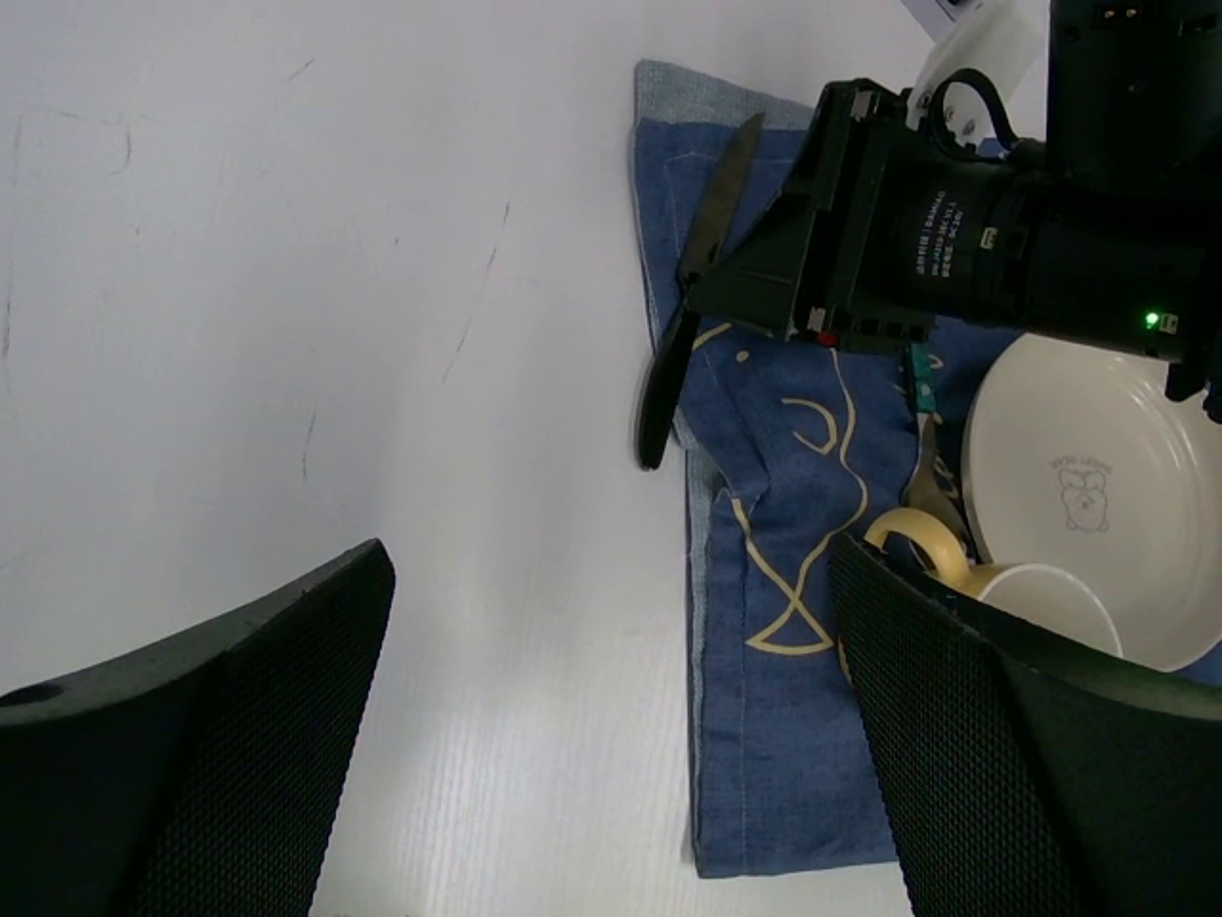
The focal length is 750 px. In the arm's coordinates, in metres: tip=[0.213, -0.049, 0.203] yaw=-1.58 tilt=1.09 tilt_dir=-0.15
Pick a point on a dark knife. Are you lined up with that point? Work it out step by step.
Dark knife: pixel (718, 205)
Going straight down, the gripper lands at: (504, 583)
Error right in the picture: about 0.102 m
Error up in the picture: about 0.190 m
Picture right, in the arm's axes = (cos(yaw), sin(yaw)) = (cos(-1.58), sin(-1.58)) = (-0.009, -1.000)
Picture up, in the arm's axes = (-sin(yaw), cos(yaw)) = (1.000, -0.009)
Move = error right * picture right + error up * picture up = 0.102 * (-0.009, -1.000) + 0.190 * (1.000, -0.009) = (0.189, -0.104) m
Target = tip + move = (0.213, -0.049) + (0.189, -0.104) = (0.402, -0.153) m
Length of the move = sqrt(0.189^2 + (-0.104)^2) = 0.216 m
Lined up (within 0.02 m)? 0.216 >= 0.02, so no
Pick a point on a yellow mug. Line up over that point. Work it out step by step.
Yellow mug: pixel (1041, 593)
Going straight down, the gripper lands at: (504, 583)
Error right in the picture: about 0.208 m
Error up in the picture: about -0.007 m
Picture right, in the arm's axes = (cos(yaw), sin(yaw)) = (cos(-1.58), sin(-1.58)) = (-0.009, -1.000)
Picture up, in the arm's axes = (-sin(yaw), cos(yaw)) = (1.000, -0.009)
Move = error right * picture right + error up * picture up = 0.208 * (-0.009, -1.000) + (-0.007) * (1.000, -0.009) = (-0.009, -0.208) m
Target = tip + move = (0.213, -0.049) + (-0.009, -0.208) = (0.204, -0.257) m
Length of the move = sqrt((-0.009)^2 + (-0.208)^2) = 0.208 m
Lined up before the move (within 0.02 m)? 0.208 >= 0.02, so no
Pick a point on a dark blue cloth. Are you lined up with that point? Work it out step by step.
Dark blue cloth: pixel (795, 430)
Going straight down, the gripper lands at: (504, 583)
Error right in the picture: about 0.126 m
Error up in the picture: about 0.068 m
Picture right, in the arm's axes = (cos(yaw), sin(yaw)) = (cos(-1.58), sin(-1.58)) = (-0.009, -1.000)
Picture up, in the arm's axes = (-sin(yaw), cos(yaw)) = (1.000, -0.009)
Move = error right * picture right + error up * picture up = 0.126 * (-0.009, -1.000) + 0.068 * (1.000, -0.009) = (0.067, -0.127) m
Target = tip + move = (0.213, -0.049) + (0.067, -0.127) = (0.280, -0.176) m
Length of the move = sqrt(0.067^2 + (-0.127)^2) = 0.144 m
Lined up (within 0.02 m)? 0.144 >= 0.02, so no
